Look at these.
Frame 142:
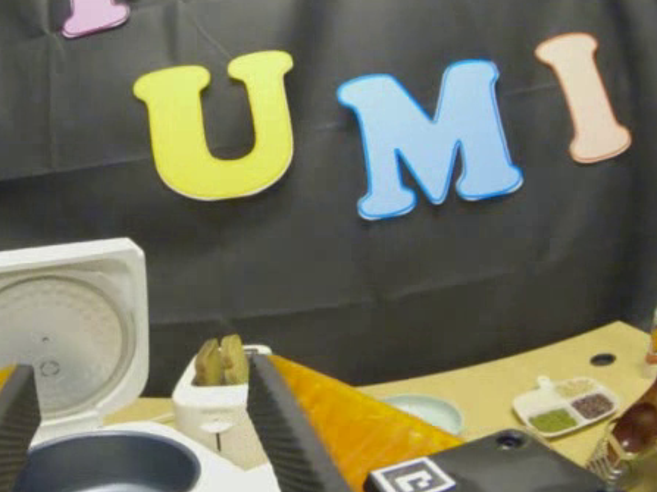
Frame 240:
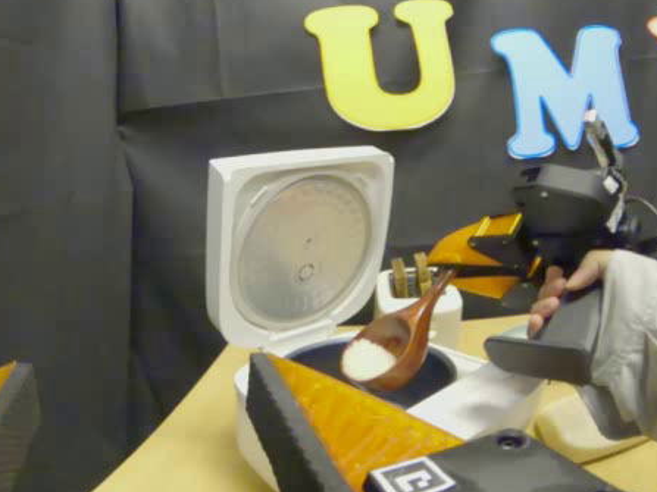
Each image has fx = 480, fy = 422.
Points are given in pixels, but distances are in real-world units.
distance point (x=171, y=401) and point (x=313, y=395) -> About 124.8 cm
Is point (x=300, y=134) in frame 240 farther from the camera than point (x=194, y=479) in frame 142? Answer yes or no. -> Yes
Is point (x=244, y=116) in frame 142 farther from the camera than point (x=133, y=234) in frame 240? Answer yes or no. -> No
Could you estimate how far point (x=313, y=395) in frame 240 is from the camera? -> About 13.5 cm
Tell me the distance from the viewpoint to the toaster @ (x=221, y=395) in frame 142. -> About 64.3 cm
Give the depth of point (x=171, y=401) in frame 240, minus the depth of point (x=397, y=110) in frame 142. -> 25.1 cm
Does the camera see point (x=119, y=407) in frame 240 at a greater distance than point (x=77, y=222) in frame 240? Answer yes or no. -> Yes
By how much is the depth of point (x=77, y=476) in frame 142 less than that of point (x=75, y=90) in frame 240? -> 46.6 cm
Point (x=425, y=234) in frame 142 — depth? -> About 99.7 cm
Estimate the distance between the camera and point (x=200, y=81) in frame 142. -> About 94.7 cm
